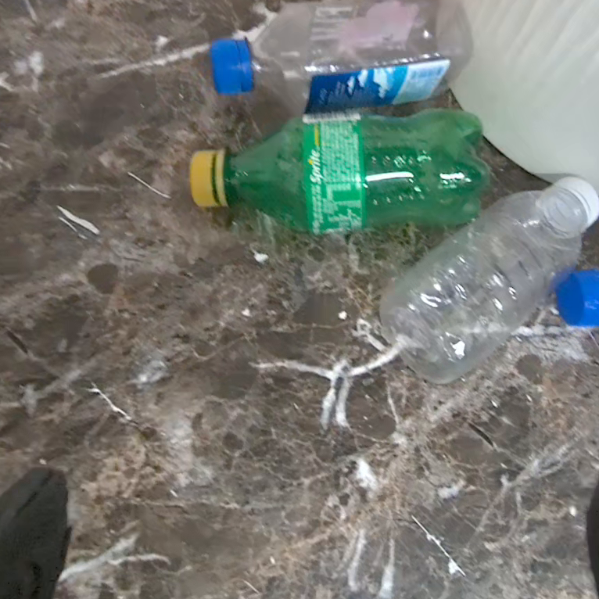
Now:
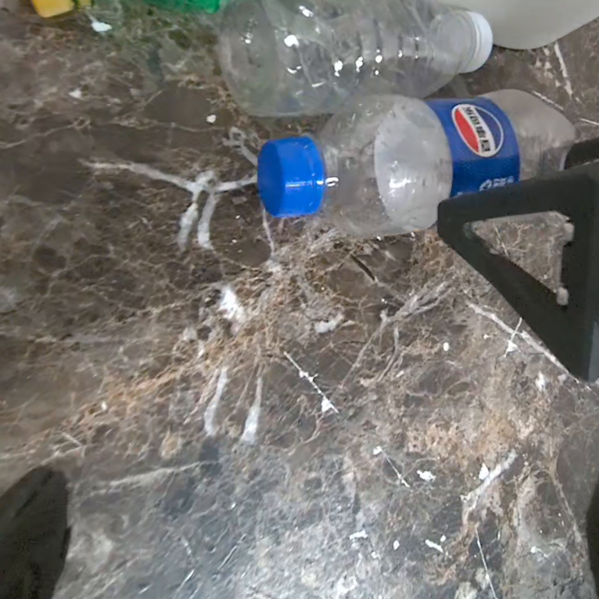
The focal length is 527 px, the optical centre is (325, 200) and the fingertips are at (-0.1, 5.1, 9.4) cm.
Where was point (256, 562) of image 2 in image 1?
out of view
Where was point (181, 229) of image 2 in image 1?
[323, 411]
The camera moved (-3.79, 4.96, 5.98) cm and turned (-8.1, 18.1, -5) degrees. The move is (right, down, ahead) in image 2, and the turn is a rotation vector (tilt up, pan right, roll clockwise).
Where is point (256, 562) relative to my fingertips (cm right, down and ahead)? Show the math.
Same point in image 1: out of view, so can't triangulate
Depth ≈ 19.8 cm
Right of the camera ≈ -2.6 cm
Down from the camera ≈ 12.7 cm
From the fingertips = (right, down, depth) − fingertips = (-2.6, 12.7, 19.8) − (-0.1, 5.1, 9.4) = (-2.5, 7.6, 10.4) cm
Between the fingers? no
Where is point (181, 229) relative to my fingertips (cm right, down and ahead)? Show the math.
Same point in image 1: (323, 411)
Lens distortion: small, but non-square pixels can throw off triangulation
Depth ≈ 21.6 cm
Right of the camera = (x − centre x) × depth ÷ focal length = (181 − 325) × 21.6 ÷ 527 = -5.9 cm
Down from the camera = (y − centre y) × depth ÷ focal length = (229 − 200) × 21.6 ÷ 527 = 1.2 cm
From the fingertips = (right, down, depth) − fingertips = (-5.9, 1.2, 21.6) − (-0.1, 5.1, 9.4) = (-5.8, -3.9, 12.2) cm
Between the fingers? no
